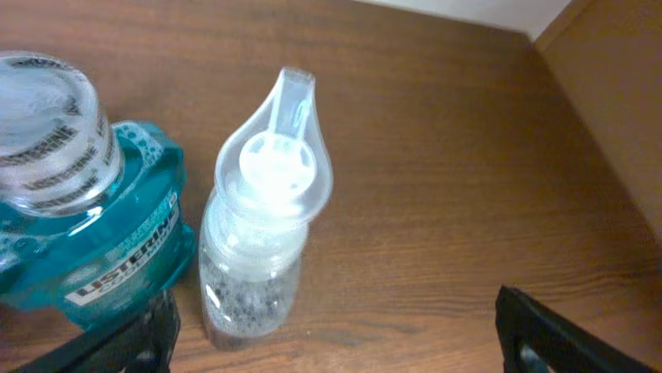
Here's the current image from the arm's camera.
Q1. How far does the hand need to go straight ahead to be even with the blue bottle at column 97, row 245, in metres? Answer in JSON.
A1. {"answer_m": 0.020}

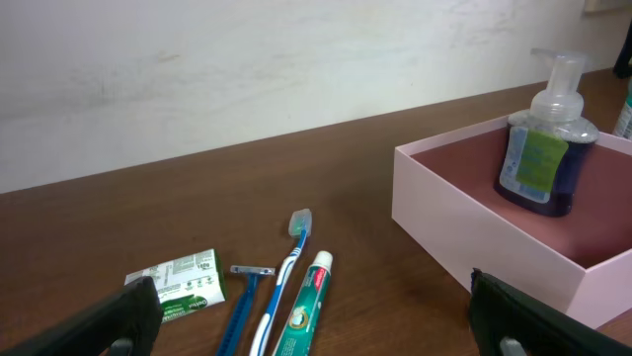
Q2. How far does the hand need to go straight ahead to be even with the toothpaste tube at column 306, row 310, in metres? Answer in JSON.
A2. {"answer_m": 0.119}

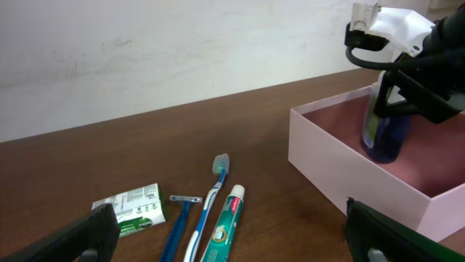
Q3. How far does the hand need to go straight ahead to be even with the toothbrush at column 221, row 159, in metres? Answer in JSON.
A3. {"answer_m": 0.250}

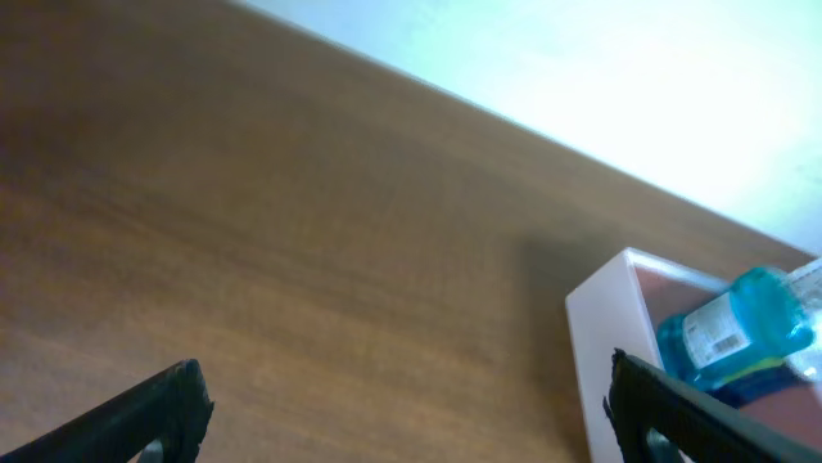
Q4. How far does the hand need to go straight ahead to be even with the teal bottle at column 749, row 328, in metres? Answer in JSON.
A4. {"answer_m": 0.214}

